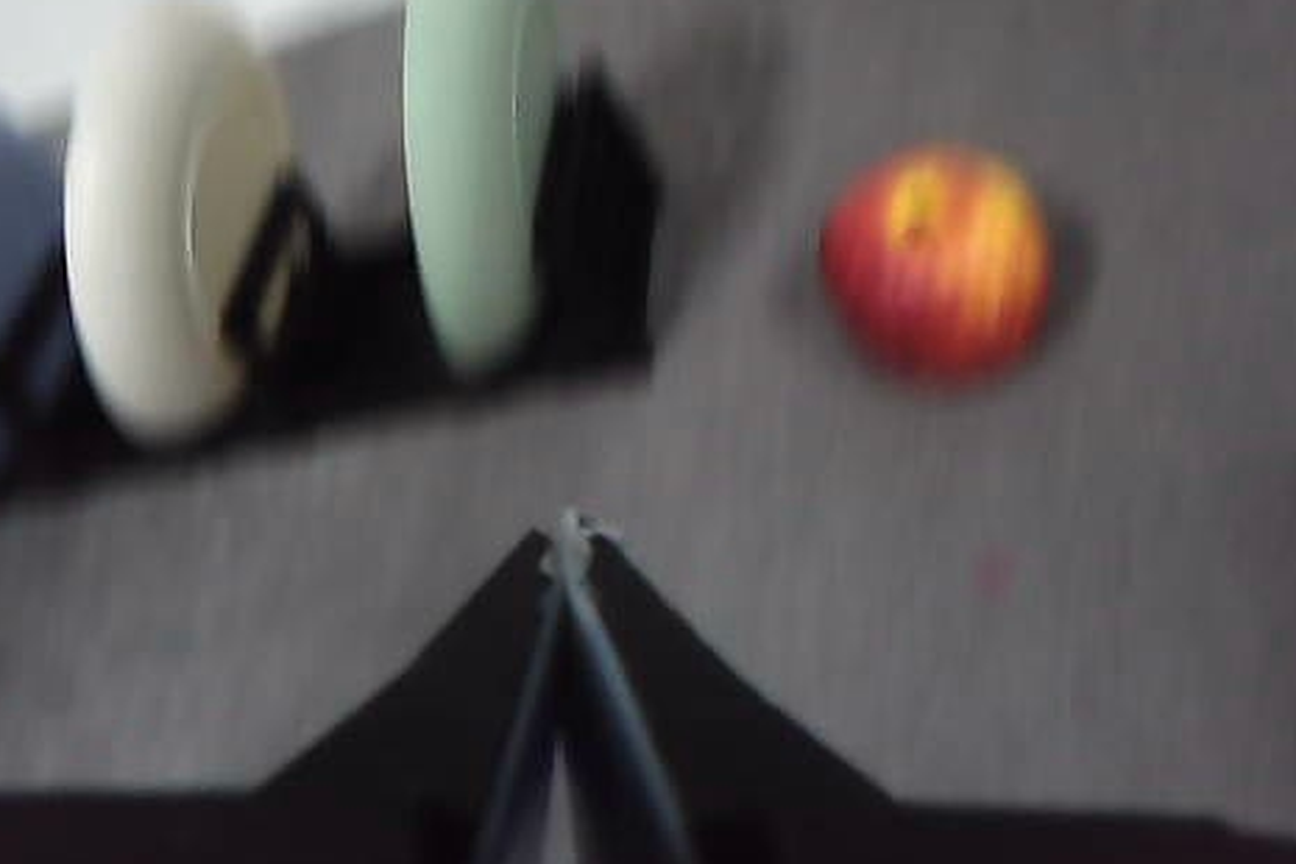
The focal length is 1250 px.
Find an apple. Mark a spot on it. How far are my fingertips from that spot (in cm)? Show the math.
Where the fingertips would meet: pixel (589, 615), depth ≈ 12.3 cm
Apple: pixel (932, 249), depth ≈ 39.9 cm
Forward = object depth − fingertip depth = 39.9 − 12.3 = 27.6 cm
Right of the fingertips ≈ 11.1 cm
Down from the fingertips ≈ -5.0 cm
Distance = √(forward² + right² + down²) = √(27.6² + 11.1² + (-5.0)²) = 30.2 cm
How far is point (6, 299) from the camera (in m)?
0.59
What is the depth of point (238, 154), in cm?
53.2
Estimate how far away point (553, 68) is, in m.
0.50
